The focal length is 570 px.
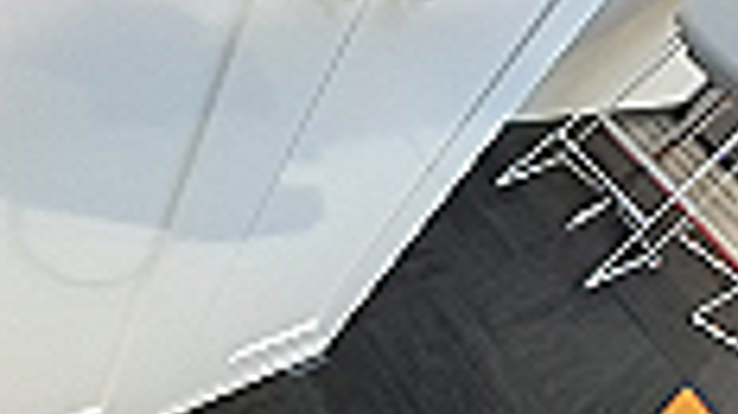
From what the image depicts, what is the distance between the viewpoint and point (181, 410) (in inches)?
41.81

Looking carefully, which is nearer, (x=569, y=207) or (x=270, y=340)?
(x=270, y=340)

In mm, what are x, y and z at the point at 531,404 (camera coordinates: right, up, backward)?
(428, -521, -1470)

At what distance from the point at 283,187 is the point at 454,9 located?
0.27 metres

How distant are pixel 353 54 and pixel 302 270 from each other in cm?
43.4

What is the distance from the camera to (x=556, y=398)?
5.015 ft

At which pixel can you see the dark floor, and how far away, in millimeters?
[505, 372], 1509 millimeters

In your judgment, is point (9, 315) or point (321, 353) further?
point (321, 353)

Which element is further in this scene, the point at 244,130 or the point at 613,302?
the point at 613,302

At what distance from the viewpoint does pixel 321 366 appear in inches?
50.14

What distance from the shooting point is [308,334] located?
45.58 inches

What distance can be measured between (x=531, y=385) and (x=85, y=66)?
4.630 ft

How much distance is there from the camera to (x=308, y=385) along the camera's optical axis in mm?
1228

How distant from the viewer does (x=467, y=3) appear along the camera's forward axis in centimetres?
57.9

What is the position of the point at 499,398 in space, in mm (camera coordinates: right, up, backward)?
(336, -492, -1440)

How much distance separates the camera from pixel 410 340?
4.723 ft

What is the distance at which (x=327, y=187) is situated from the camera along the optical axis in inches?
28.54

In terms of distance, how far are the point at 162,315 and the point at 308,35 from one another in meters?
0.43
